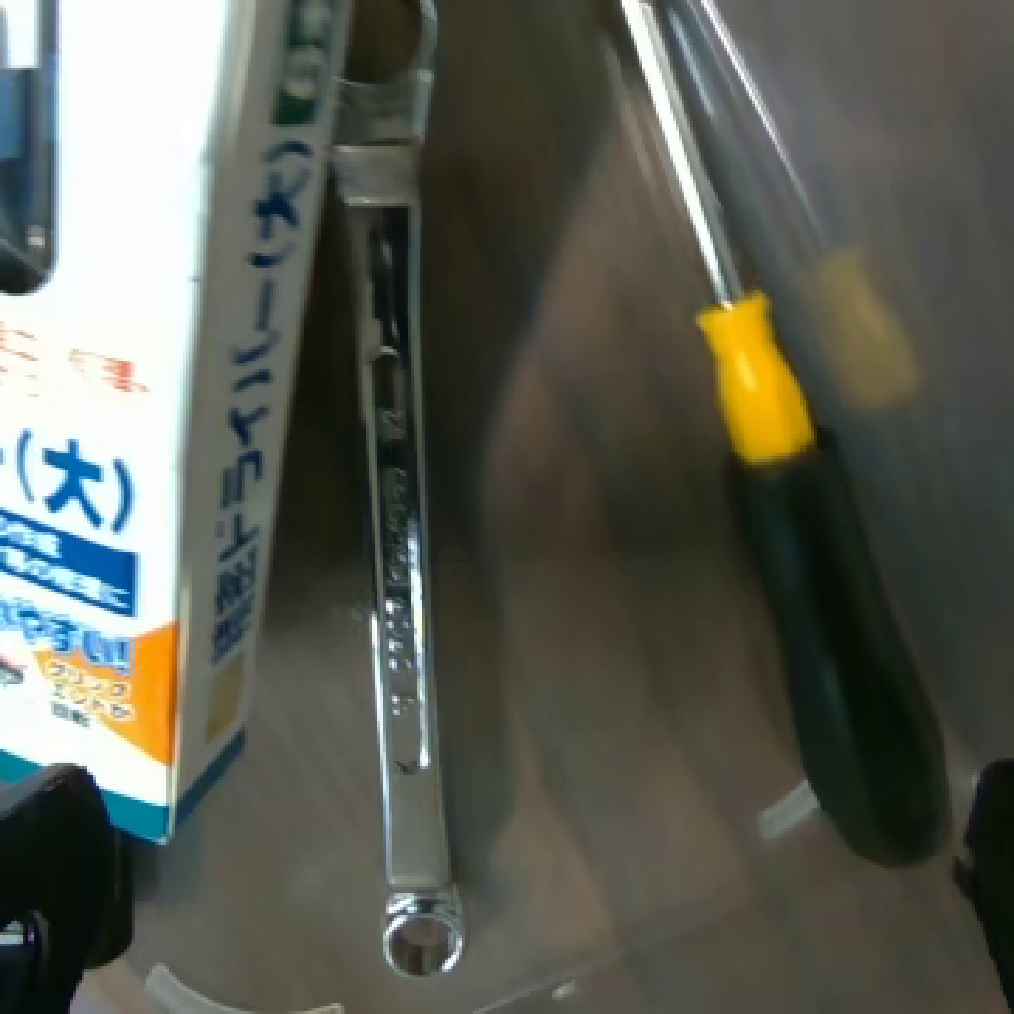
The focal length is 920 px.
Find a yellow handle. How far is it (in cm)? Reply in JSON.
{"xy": [759, 384], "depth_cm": 13.7}
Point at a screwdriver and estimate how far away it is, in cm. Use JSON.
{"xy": [863, 719], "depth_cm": 15.2}
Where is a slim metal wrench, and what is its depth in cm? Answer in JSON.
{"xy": [381, 111], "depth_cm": 13.1}
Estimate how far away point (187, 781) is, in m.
0.116
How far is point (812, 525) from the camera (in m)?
0.142
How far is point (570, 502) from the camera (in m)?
0.156
